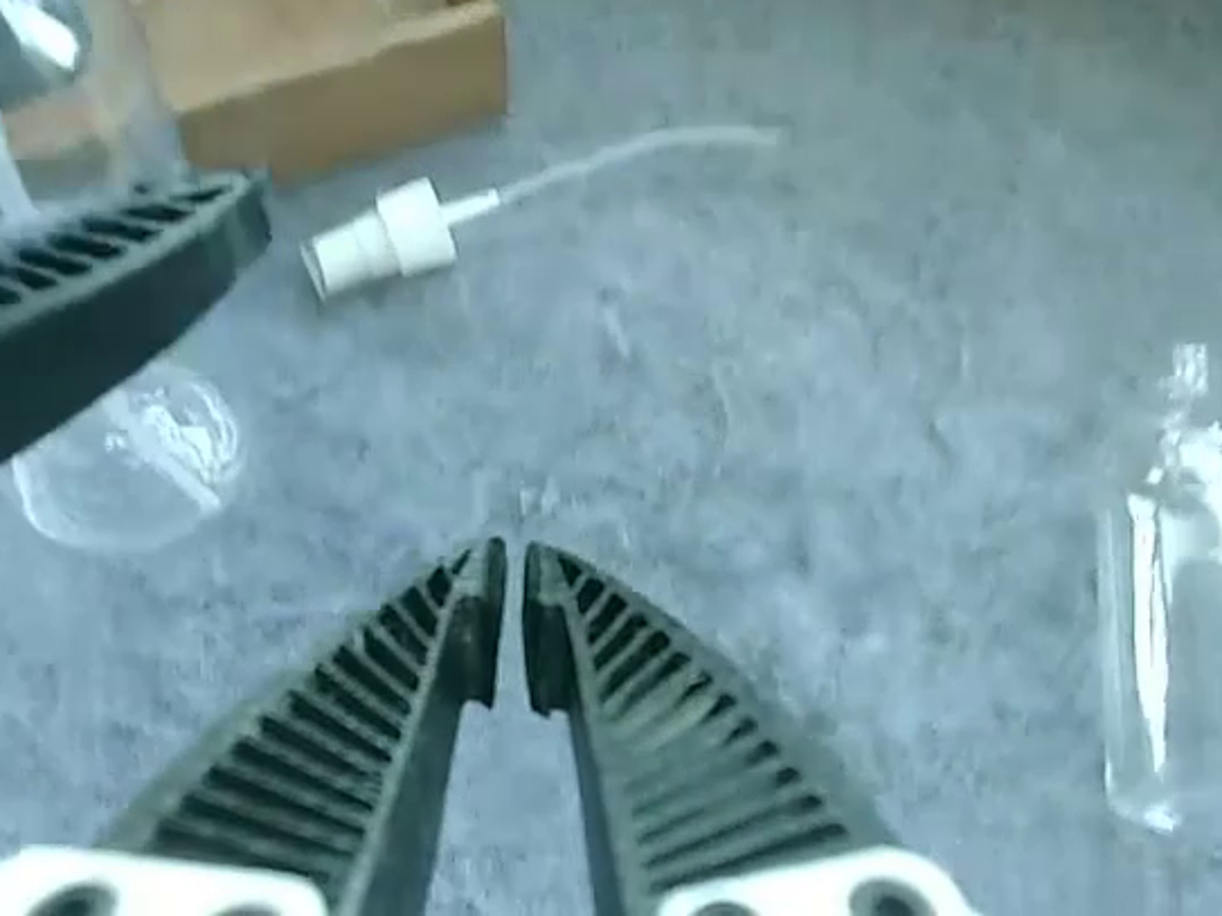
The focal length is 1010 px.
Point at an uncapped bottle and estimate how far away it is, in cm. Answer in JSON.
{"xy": [1187, 613], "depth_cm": 25.2}
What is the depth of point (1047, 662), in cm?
24.6
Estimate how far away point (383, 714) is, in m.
0.096
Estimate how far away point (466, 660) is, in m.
0.114
